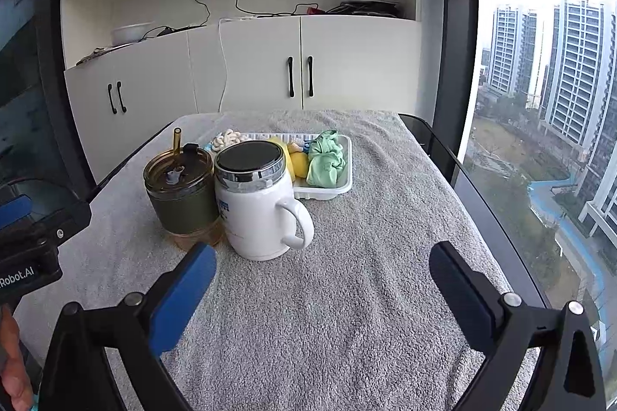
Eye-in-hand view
> Give a pixel on a straw, and its distance along the optical axis in mm.
(177,140), 249 mm
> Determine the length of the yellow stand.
I can't answer that: there isn't a yellow stand in the photo.
> Locate the white tray with one point.
(345,186)
> Does this frame include the white lidded mug? (Y/N)
Y
